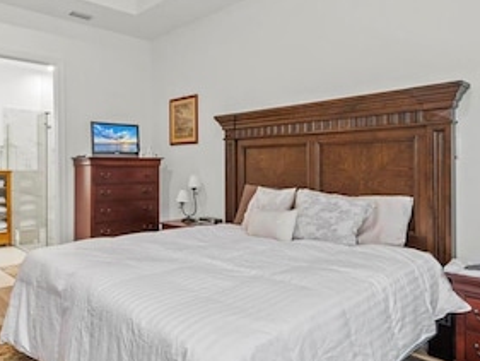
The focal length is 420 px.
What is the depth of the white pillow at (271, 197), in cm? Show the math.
Edges: (250, 199), (295, 198)
True size ~ 35.9 cm
Size in pixels = sqrt((295 - 250)**2 + (199 - 198)**2) = 45 px
Distance = focal length * true size / size in pixels = 420 * 35.9 / 45 = 335.1 cm
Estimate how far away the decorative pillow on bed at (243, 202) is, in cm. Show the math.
Edges: (252, 184), (234, 224)
True size ~ 40.2 cm
Size in pixels = sqrt((252 - 234)**2 + (224 - 184)**2) = 44 px
Distance = focal length * true size / size in pixels = 420 * 40.2 / 44 = 383.7 cm
